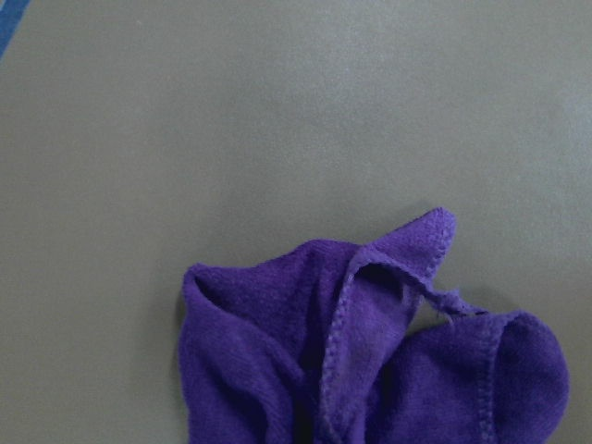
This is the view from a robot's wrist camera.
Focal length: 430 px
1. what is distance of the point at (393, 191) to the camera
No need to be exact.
19 centimeters
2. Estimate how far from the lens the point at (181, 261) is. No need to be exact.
17 centimeters
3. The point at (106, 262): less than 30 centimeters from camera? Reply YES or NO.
YES
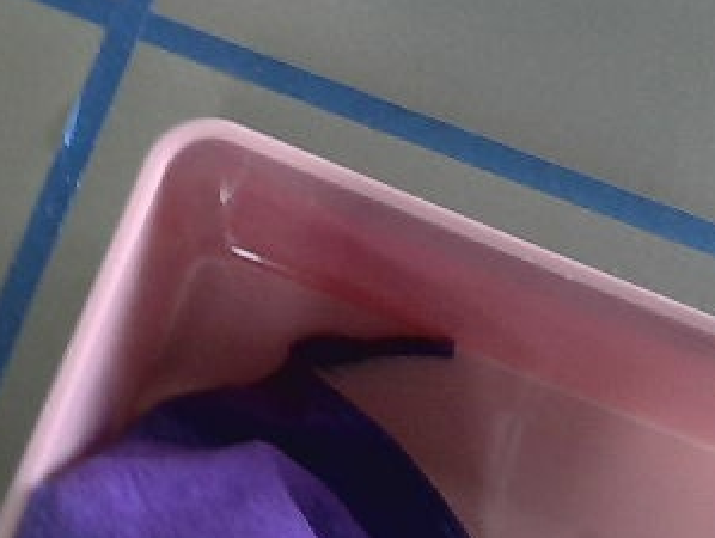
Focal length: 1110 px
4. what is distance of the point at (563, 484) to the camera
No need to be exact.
34 centimeters
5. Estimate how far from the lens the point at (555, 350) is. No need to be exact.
32 centimeters
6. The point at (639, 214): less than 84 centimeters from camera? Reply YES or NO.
YES
